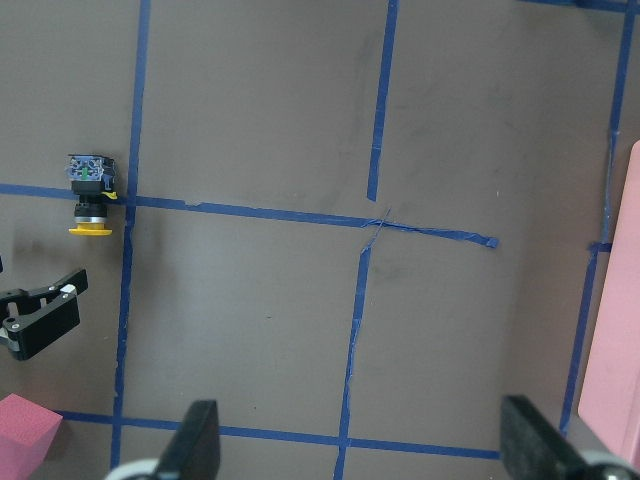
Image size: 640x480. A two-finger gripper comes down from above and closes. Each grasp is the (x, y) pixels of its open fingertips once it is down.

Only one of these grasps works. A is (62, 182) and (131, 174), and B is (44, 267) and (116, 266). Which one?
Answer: A

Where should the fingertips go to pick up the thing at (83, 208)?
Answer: [[74, 196], [130, 193]]

